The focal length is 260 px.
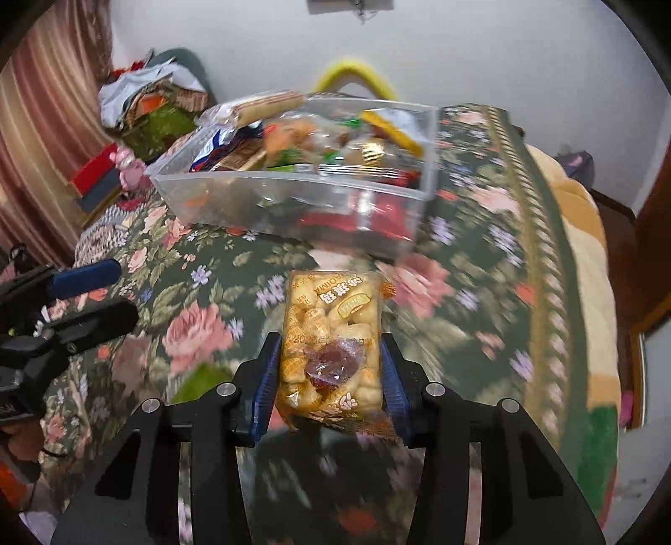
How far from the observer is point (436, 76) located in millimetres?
905

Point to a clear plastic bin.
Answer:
[294,193]

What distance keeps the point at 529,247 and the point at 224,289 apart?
0.870 feet

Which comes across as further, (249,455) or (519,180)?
(519,180)

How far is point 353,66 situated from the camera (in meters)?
0.99

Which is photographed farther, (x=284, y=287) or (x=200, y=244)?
(x=200, y=244)

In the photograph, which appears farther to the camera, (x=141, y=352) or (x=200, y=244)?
(x=200, y=244)

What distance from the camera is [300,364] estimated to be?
0.10 metres

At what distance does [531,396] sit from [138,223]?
1.500ft

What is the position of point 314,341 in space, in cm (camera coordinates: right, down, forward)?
(-0.6, 2.7, 10.9)

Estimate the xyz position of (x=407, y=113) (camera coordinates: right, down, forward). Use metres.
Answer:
(0.071, -0.149, 0.193)

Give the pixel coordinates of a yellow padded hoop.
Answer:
(357, 71)

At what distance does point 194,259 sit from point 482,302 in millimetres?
248

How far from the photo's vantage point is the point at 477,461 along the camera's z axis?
0.334ft

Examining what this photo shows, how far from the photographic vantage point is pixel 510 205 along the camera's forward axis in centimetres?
21.2

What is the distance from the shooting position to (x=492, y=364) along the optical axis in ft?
0.44

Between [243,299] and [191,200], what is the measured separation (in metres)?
0.12

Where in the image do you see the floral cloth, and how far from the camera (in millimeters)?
[201,336], 173 millimeters

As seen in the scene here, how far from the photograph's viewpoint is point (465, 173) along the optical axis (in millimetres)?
259

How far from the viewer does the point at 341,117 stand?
0.25 m

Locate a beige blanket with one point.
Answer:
[587,252]
